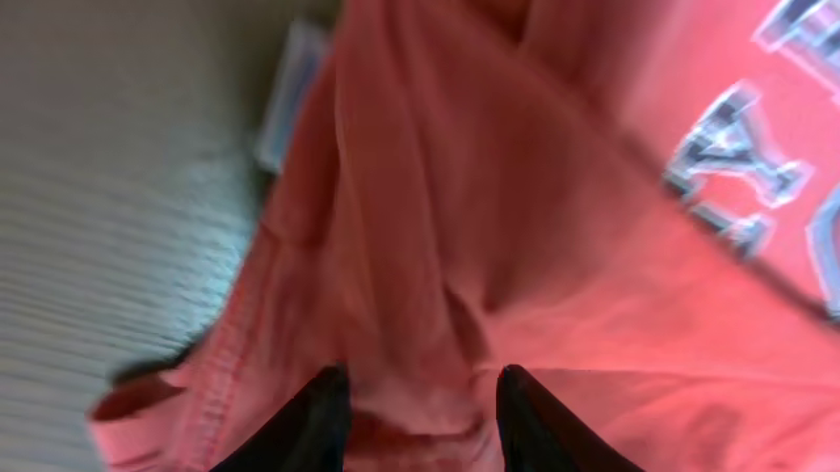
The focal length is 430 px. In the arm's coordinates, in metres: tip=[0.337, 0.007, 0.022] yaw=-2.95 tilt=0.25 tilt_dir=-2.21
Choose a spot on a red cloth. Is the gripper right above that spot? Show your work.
Red cloth: at (479, 243)
Going straight down, the gripper lands at: (402, 328)
Error right in the image ≈ 0.023 m
Error up in the image ≈ 0.023 m
Image right, in the arm's axes = (cos(yaw), sin(yaw)) = (cos(-2.95), sin(-2.95)) = (-0.982, -0.190)
Image up, in the arm's axes = (-sin(yaw), cos(yaw)) = (0.190, -0.982)
Move = error right × image right + error up × image up = 0.023 × (-0.982, -0.190) + 0.023 × (0.190, -0.982) = (-0.018, -0.027) m
New position = tip + move = (0.337, 0.007) + (-0.018, -0.027) = (0.319, -0.020) m
Length of the move = √((-0.018)² + (-0.027)²) = 0.032 m
Lined up (within 0.02 m)? 0.032 ≥ 0.02, so no
